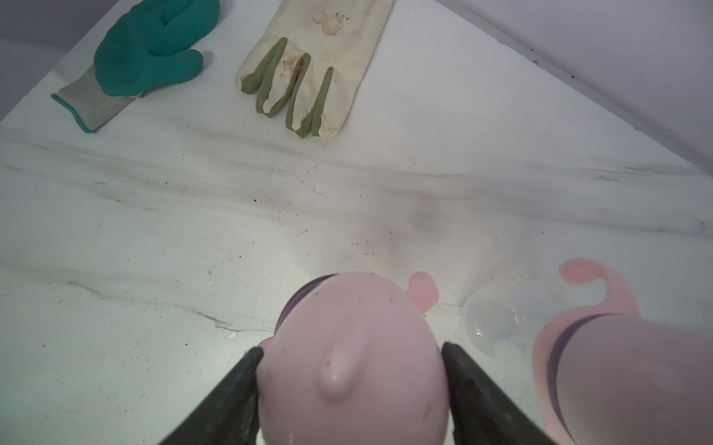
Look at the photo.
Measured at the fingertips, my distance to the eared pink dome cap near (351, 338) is 3 cm.
